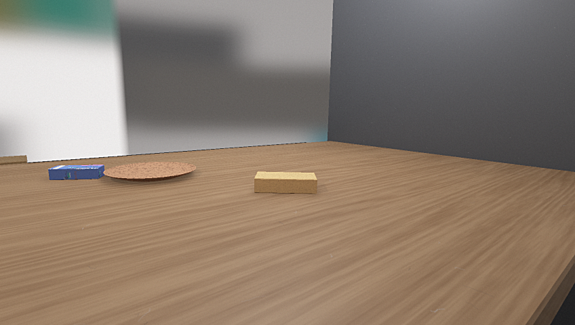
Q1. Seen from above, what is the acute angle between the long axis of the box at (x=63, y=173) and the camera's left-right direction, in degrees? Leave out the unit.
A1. 12

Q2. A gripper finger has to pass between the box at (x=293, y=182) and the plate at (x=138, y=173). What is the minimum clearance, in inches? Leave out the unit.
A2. 4

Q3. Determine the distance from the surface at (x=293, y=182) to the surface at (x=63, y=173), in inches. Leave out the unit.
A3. 13

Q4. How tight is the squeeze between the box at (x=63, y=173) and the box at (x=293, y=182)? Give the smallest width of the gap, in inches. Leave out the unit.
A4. 10

